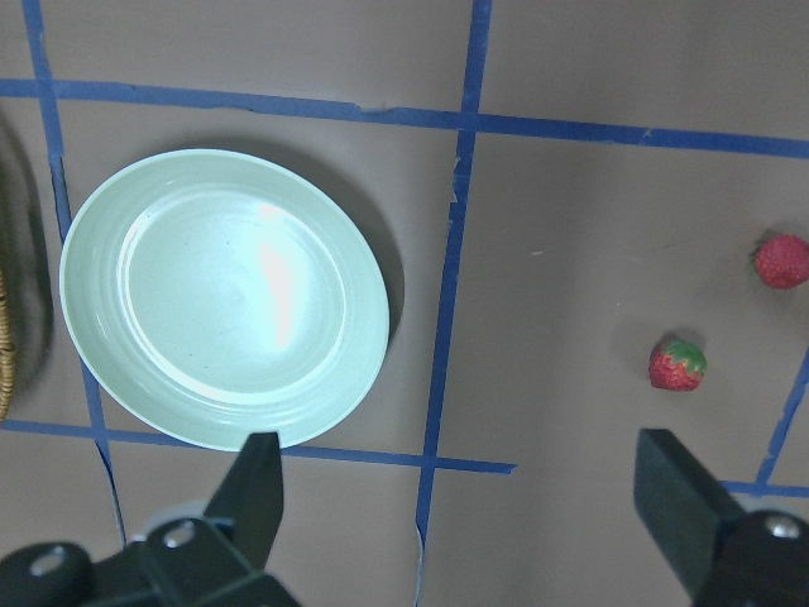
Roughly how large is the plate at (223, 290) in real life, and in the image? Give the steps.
Physical size: about 19.6 cm
Edges: (65, 247), (384, 353)
Size in the image = sqrt((384 - 65)^2 + (353 - 247)^2) = 336 px
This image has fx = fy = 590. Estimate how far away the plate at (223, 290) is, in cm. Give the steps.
Depth = focal length * physical size / size in the image = 590 * 19.6 / 336 = 34.4 cm
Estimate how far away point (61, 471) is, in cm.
43.8
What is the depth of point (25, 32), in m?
0.317
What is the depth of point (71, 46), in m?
0.319
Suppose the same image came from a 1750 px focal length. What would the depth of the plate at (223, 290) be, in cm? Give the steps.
Depth = focal length * physical size / size in the image = 1750 * 19.6 / 336 = 102.1 cm
